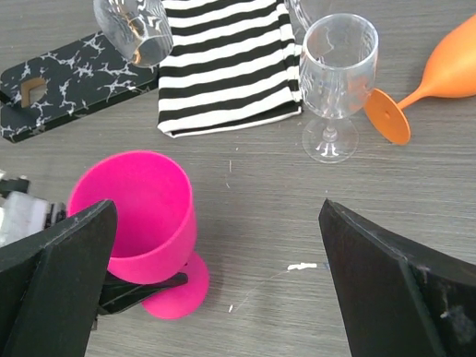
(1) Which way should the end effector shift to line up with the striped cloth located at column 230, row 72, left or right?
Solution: right
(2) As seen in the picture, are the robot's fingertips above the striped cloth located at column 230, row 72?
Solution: no
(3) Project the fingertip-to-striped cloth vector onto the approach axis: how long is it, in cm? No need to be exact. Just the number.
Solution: 35
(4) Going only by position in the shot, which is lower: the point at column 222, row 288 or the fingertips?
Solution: the point at column 222, row 288
